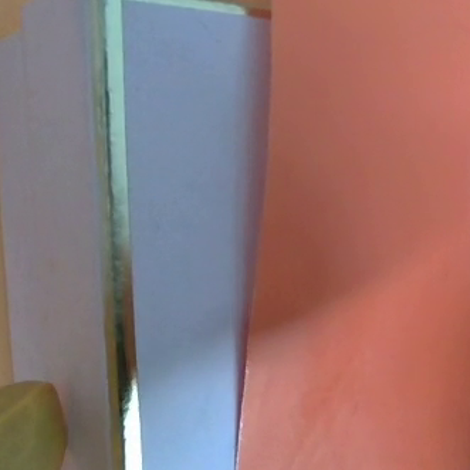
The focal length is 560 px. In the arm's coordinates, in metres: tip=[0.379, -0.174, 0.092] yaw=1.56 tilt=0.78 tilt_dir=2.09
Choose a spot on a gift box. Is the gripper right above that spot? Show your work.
Gift box: pixel (183, 259)
Where the gripper would land: (250, 382)
Error right in the image ≈ -0.013 m
Error up in the image ≈ 0.024 m
Image right, in the arm's axes = (cos(yaw), sin(yaw)) = (cos(1.56), sin(1.56)) = (0.011, 1.000)
Image up, in the arm's axes = (-sin(yaw), cos(yaw)) = (-1.000, 0.011)
Move = error right × image right + error up × image up = -0.013 × (0.011, 1.000) + 0.024 × (-1.000, 0.011) = (-0.024, -0.013) m
New position = tip + move = (0.379, -0.174) + (-0.024, -0.013) = (0.355, -0.187) m
Length of the move = √((-0.024)² + (-0.013)²) = 0.027 m
Lined up (within 0.02 m)? 0.027 ≥ 0.02, so no
